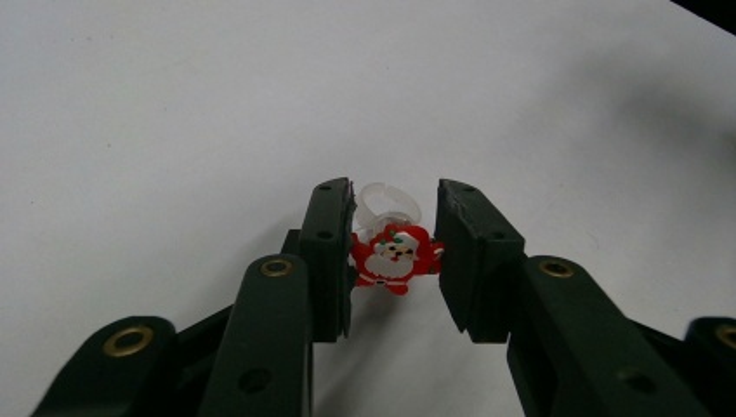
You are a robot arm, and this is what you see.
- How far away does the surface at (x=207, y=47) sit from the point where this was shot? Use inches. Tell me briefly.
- From the lens, the surface at (x=207, y=47) is about 6.1in away.
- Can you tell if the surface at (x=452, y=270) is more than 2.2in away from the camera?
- Yes
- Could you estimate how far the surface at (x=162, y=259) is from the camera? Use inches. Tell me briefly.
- The camera is separated from the surface at (x=162, y=259) by 4.2in.
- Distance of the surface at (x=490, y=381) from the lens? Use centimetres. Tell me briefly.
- The z-distance from the camera to the surface at (x=490, y=381) is 10.9cm.
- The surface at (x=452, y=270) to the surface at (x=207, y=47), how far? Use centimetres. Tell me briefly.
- The direct distance between the surface at (x=452, y=270) and the surface at (x=207, y=47) works out to 13.5cm.
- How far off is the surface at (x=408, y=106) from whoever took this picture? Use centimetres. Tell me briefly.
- From the lens, the surface at (x=408, y=106) is about 16.1cm away.
